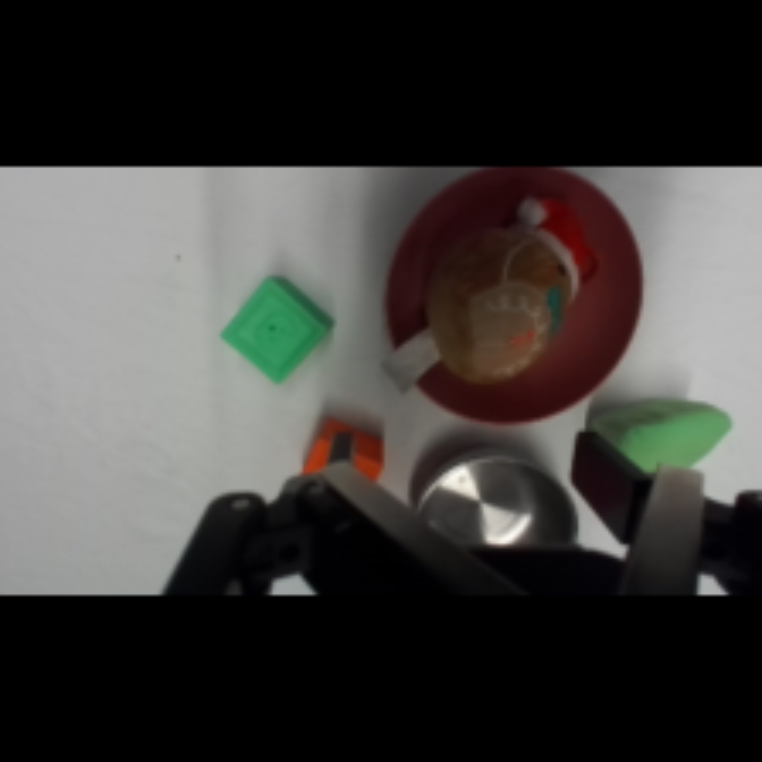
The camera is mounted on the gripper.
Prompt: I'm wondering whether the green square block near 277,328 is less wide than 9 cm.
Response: yes

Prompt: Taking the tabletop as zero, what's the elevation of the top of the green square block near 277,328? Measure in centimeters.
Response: about 4.8 cm

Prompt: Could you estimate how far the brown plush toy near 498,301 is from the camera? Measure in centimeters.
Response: about 25.7 cm

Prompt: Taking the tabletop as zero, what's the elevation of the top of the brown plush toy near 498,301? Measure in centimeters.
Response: about 8.6 cm

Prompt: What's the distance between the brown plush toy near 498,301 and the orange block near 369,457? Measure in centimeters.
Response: about 15.2 cm

